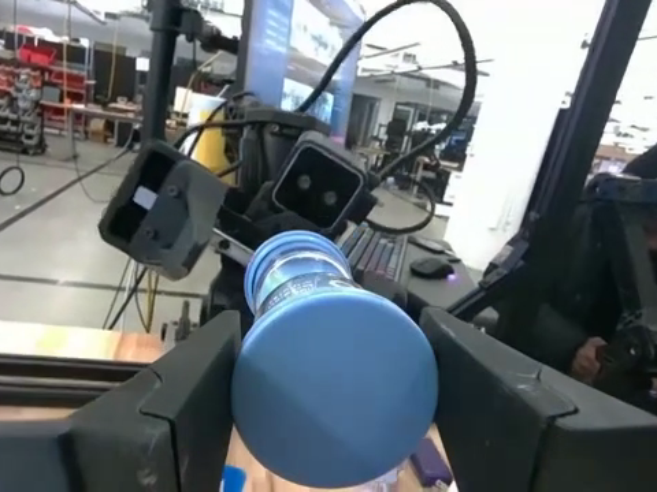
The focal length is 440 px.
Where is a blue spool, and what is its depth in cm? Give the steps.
Pixel: (334, 375)
Opposite edges: (241, 350), (436, 374)
Span in pixels = sqrt((436 - 241)^2 + (374 - 350)^2) = 196 px
Actual span ≈ 4.0 cm
Distance = focal length * actual span / span in pixels = 440 * 4.0 / 196 = 9.0 cm
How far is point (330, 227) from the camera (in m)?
0.27
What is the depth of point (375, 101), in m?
4.54
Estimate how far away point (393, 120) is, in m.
4.58
